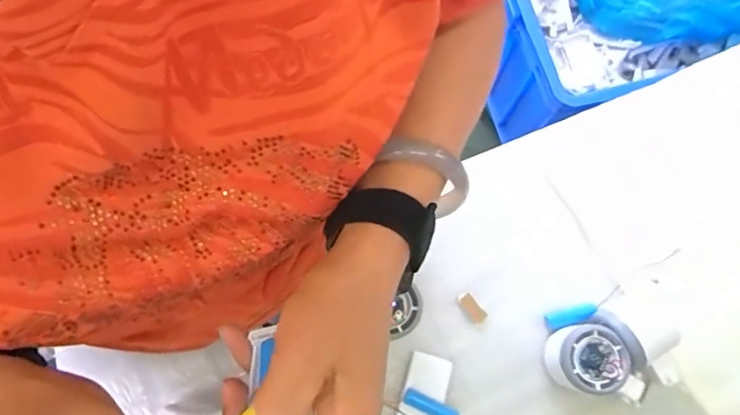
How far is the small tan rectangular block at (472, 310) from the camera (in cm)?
49.8
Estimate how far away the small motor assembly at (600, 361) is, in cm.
45.9
